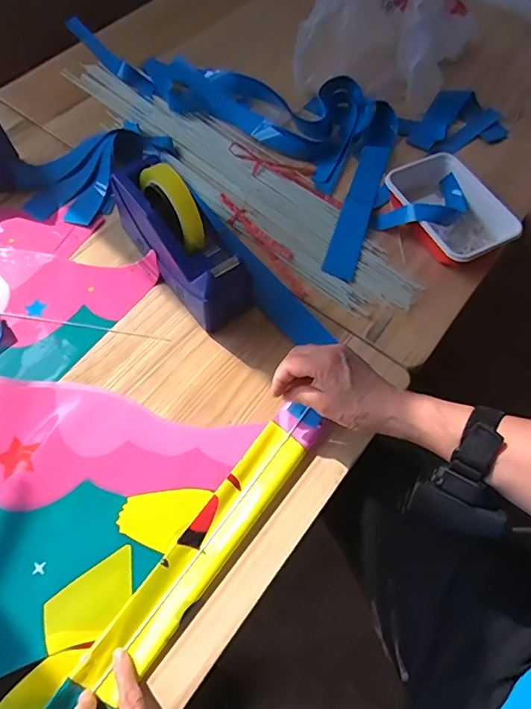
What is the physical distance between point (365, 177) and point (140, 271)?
0.354 meters

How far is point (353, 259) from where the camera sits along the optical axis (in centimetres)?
63.0

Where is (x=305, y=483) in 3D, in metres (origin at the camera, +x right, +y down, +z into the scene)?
(0.042, 0.135, 0.503)

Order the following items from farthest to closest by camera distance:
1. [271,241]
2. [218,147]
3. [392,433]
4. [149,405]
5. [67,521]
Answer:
[218,147]
[271,241]
[149,405]
[67,521]
[392,433]

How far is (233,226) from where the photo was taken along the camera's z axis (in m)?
0.649

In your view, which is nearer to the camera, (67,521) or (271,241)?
(67,521)

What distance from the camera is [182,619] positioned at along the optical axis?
437 millimetres

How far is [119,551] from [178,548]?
0.057 meters

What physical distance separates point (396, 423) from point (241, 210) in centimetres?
39.3

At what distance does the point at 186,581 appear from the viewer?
0.449 meters

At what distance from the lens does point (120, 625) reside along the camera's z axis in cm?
43.3

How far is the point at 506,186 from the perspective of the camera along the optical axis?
2.650 ft

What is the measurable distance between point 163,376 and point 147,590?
0.220m

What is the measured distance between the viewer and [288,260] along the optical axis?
2.040 feet

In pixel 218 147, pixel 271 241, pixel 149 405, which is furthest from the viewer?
pixel 218 147

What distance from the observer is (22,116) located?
74.1 centimetres

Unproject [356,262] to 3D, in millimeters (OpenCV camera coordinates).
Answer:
(120, -121, 630)

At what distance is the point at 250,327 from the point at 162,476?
203 mm

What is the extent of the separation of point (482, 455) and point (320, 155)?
527 millimetres

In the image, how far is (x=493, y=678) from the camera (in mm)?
409

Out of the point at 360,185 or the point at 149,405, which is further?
the point at 360,185

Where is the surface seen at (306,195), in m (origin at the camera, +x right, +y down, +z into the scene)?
(0.057, -0.223, 0.675)

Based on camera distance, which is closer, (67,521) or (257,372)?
(67,521)
